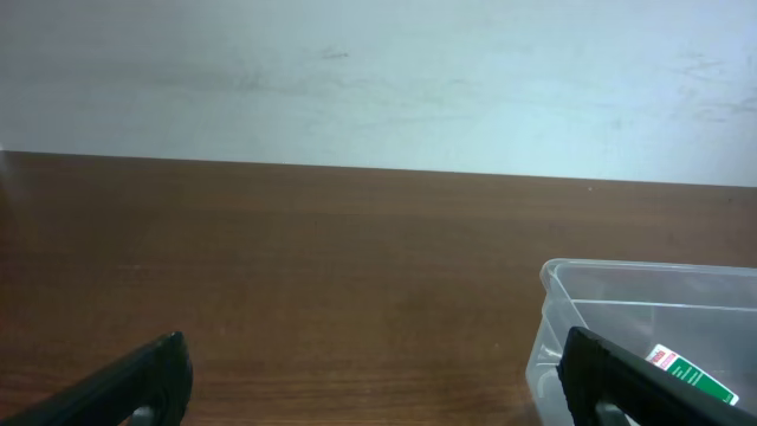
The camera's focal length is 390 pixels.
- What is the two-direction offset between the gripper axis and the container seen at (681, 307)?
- right by 21.7 cm, down by 10.7 cm
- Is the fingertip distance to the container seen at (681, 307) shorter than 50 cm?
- yes
